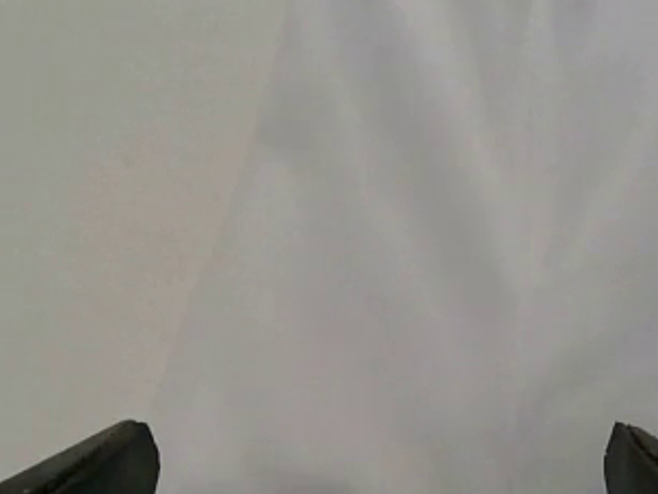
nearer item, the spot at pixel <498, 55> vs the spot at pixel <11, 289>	spot at pixel <498, 55>
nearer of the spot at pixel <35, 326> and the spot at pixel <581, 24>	spot at pixel <581, 24>
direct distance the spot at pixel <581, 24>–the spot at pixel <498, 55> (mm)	22
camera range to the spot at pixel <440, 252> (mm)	218
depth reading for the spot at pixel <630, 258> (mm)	197
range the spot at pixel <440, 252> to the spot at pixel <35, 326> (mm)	131
